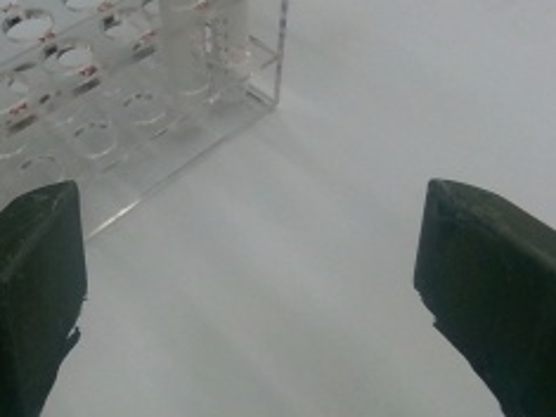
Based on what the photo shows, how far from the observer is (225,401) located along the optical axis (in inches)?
6.48

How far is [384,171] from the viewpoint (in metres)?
0.23

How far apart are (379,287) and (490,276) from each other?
0.363 ft

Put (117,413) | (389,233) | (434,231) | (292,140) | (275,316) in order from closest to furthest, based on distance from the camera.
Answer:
(434,231) < (117,413) < (275,316) < (389,233) < (292,140)

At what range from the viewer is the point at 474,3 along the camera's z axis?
0.31 meters

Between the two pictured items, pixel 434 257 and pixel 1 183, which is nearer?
pixel 434 257

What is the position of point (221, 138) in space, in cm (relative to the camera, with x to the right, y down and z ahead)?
(-2.6, -3.2, 23.3)

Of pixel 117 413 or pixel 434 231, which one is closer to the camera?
pixel 434 231

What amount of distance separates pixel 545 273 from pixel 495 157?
17.2cm

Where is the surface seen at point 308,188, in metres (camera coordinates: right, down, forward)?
(0.012, -0.008, 0.220)

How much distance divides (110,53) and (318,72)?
130mm

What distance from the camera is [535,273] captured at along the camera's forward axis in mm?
77

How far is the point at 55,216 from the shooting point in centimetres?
8.3

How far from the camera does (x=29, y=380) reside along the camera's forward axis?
2.70 inches

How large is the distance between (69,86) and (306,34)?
0.541ft

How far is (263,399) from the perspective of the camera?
0.17m

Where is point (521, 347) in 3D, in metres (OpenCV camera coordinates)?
(0.035, 0.020, 0.079)

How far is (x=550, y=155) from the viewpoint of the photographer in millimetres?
238

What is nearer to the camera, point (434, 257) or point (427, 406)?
point (434, 257)

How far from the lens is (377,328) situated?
183 mm

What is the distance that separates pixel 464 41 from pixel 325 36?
0.07m

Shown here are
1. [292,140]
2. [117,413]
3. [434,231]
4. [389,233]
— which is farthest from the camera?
[292,140]

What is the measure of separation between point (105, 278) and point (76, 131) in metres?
0.06
